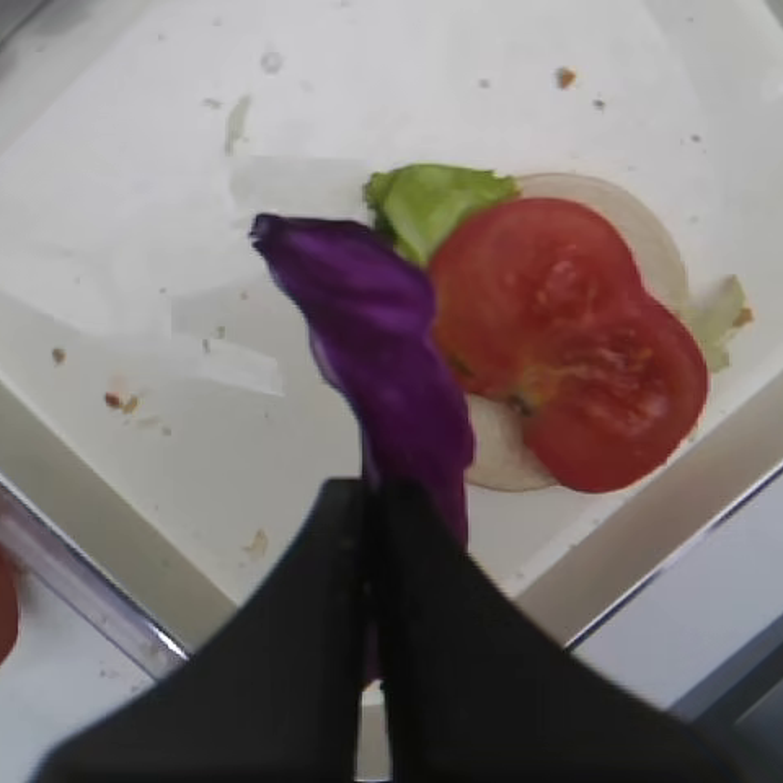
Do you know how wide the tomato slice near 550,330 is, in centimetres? 4.9 cm.
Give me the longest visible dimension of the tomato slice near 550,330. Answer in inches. 3.5 in.
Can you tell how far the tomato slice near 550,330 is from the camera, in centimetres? 21.3 cm.
